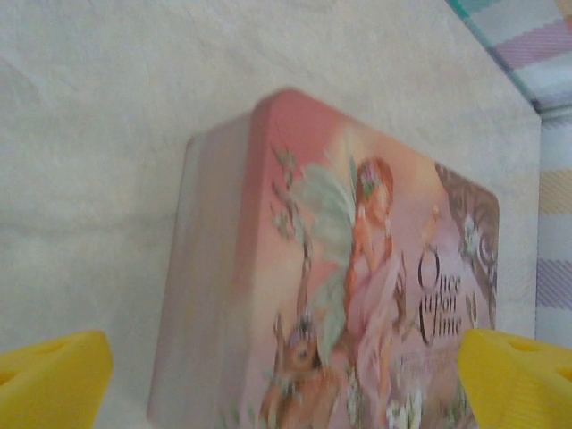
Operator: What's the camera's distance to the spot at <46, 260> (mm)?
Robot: 162 millimeters.
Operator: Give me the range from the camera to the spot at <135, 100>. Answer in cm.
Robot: 19.0 centimeters.
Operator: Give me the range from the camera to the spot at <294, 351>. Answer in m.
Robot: 0.143 meters.
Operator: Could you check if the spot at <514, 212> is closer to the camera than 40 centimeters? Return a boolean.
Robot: False
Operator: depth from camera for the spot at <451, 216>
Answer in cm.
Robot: 23.6 centimeters.
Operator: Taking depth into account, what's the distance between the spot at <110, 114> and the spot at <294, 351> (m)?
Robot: 0.149 meters.
